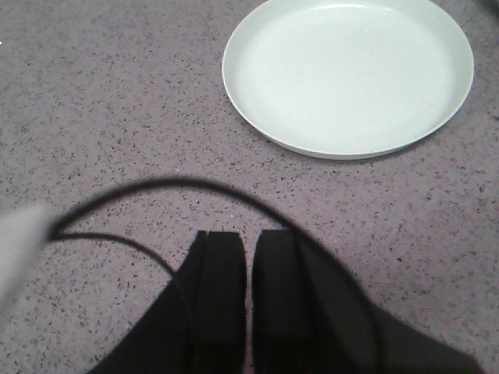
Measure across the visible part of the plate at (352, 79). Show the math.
Real span ~ 17.7 cm
Edges: (223, 79), (472, 79)
Span in the image = 472 - 223 = 249 px
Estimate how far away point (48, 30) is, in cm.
38.9
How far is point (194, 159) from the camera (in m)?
0.283
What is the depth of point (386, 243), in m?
0.232
